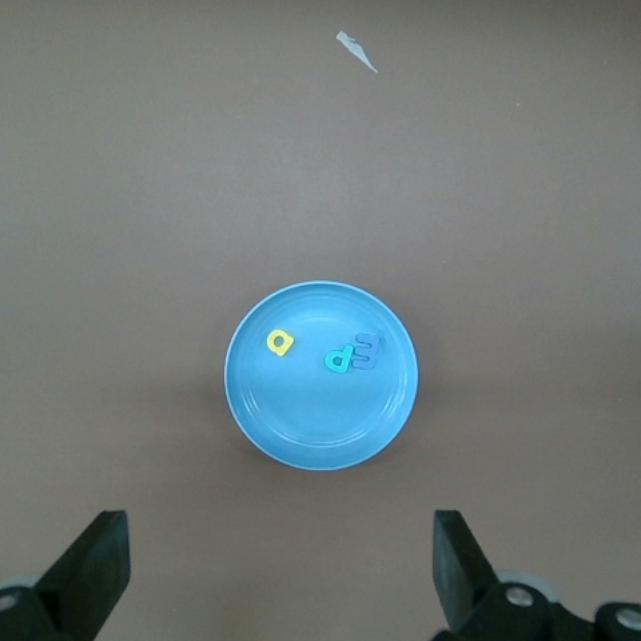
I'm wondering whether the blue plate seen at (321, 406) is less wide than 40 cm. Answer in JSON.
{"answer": true}

